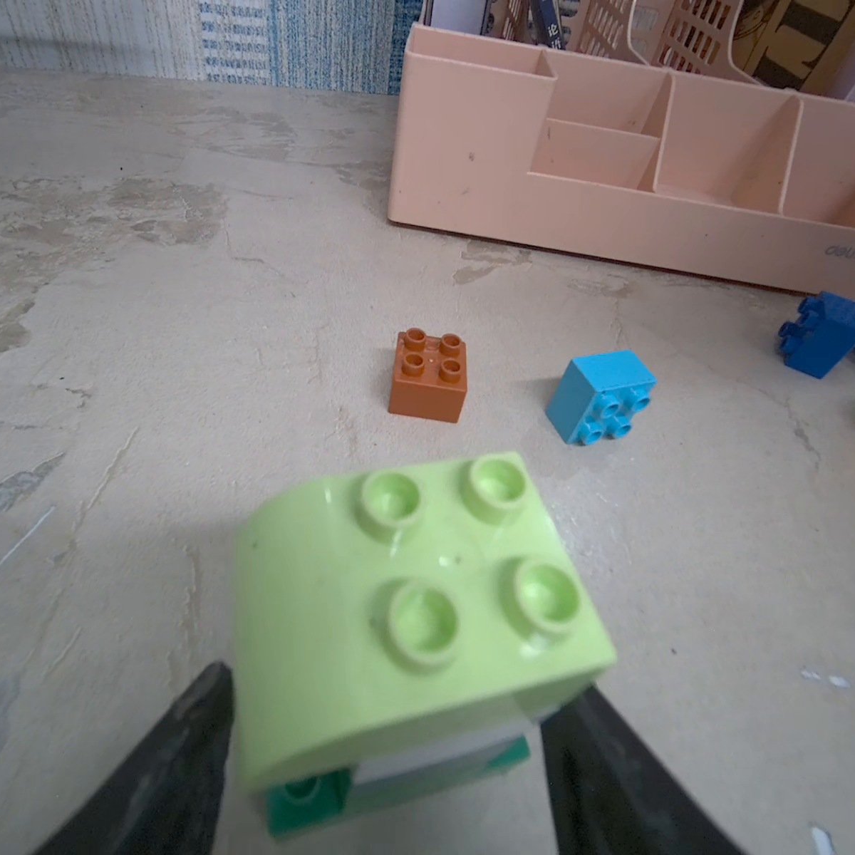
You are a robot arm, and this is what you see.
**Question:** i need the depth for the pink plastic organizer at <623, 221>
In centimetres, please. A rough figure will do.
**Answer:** 29 cm

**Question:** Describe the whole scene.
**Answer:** A light green toy block is close to the camera between two dark gripper fingers, above a worn, pale surface. Several other toy bricks are scattered beyond it. A pink plastic organizer with open compartments stands at the back, near a blue and white patterned backdrop.

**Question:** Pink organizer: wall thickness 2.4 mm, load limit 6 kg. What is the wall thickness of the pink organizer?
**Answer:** The pink organizer's wall thickness is 2.4 mm.

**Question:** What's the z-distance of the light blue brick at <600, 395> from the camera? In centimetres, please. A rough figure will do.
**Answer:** 19 cm

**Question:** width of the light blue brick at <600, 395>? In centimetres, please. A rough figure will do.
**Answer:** 4 cm

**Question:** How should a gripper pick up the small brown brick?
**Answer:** Close the jaws on two opposite flat sides, below the studs, and lift it straight up.

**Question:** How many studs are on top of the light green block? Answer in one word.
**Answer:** Four

